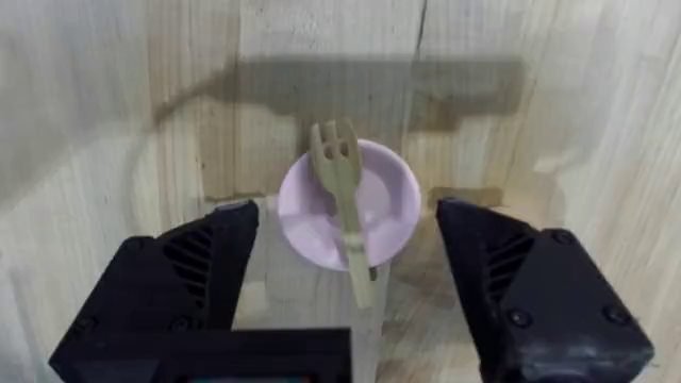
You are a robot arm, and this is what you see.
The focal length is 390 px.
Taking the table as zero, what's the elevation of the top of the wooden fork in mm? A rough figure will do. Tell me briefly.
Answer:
It reaches 19 millimetres.
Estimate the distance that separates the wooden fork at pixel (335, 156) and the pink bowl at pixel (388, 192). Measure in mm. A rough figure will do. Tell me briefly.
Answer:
The distance is about 41 millimetres.
